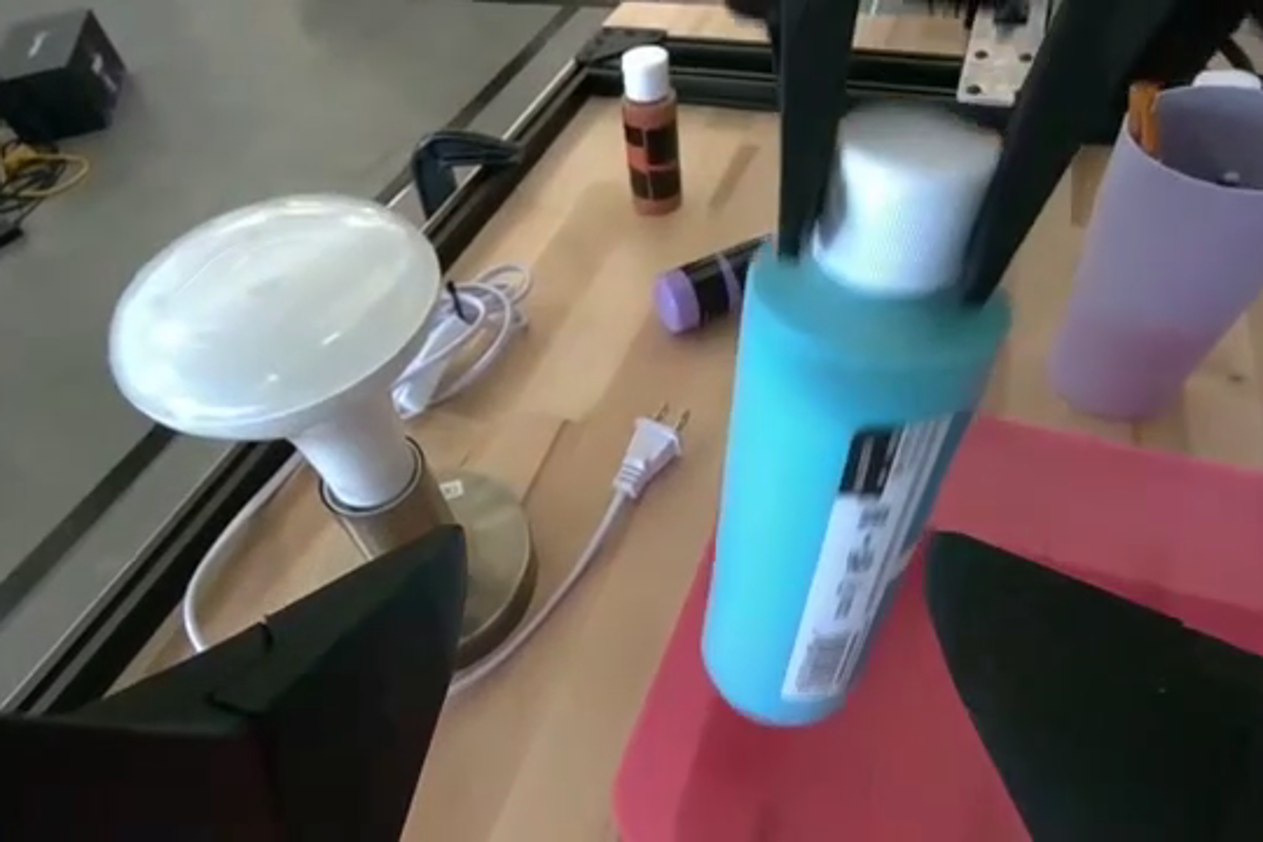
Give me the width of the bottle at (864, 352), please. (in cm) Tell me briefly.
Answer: Best guess: 4 cm.
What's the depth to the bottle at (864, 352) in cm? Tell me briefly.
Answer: Roughly 13 cm.
